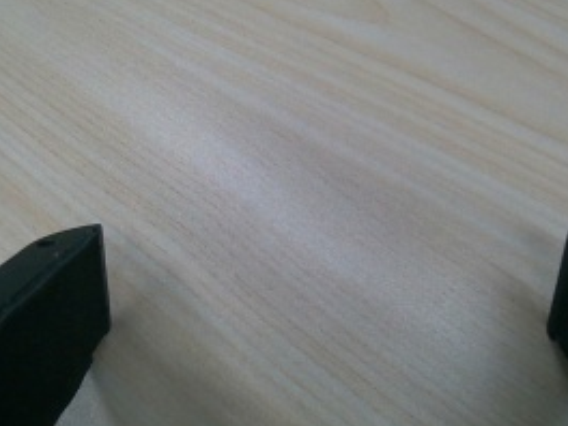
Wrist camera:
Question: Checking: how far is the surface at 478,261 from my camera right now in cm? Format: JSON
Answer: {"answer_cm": 10.6}

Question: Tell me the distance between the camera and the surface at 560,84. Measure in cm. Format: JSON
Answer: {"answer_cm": 12.8}

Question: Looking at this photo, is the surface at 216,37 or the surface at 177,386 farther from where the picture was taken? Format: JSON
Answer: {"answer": "surface at 216,37"}

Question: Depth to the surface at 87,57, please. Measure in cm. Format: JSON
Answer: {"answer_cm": 13.2}

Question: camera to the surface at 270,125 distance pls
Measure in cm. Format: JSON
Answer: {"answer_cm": 12.2}

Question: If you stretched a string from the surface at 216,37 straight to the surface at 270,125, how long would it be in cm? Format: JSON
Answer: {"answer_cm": 3.6}

